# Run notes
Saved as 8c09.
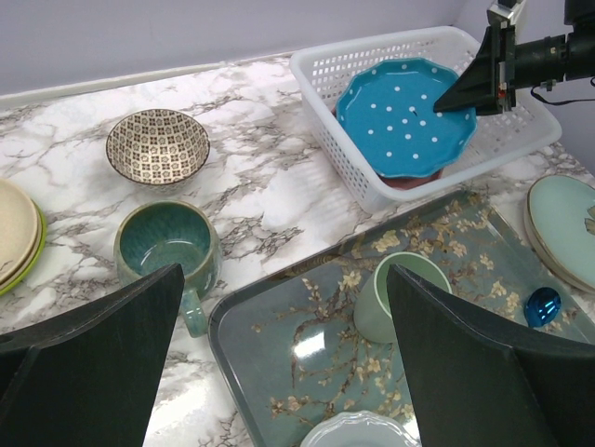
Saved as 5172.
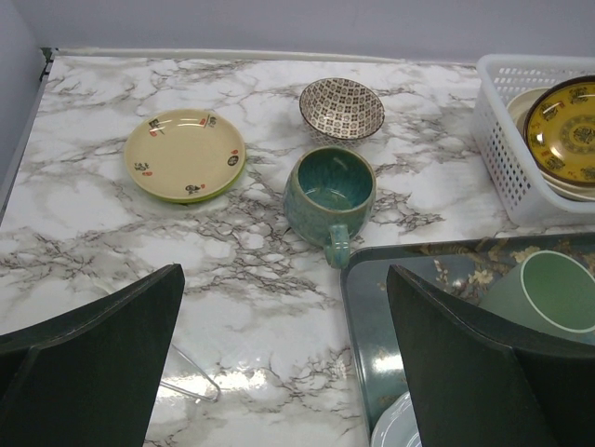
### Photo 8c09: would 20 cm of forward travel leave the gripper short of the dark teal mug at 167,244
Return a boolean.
False

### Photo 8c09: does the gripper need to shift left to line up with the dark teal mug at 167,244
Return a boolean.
True

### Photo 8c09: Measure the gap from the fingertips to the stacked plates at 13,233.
38.6 cm

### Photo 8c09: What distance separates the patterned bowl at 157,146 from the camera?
47.7 cm

